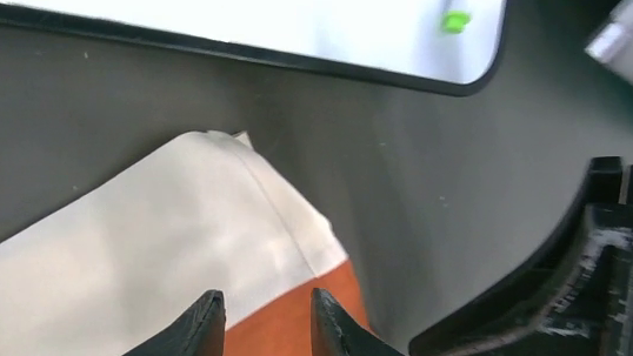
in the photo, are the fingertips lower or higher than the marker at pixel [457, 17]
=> lower
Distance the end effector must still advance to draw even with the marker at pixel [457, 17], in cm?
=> about 10.8 cm
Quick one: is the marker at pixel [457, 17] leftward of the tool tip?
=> no
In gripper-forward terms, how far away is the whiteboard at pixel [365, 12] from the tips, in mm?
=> about 89 mm
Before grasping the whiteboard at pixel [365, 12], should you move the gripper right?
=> yes
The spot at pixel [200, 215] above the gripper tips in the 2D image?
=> yes
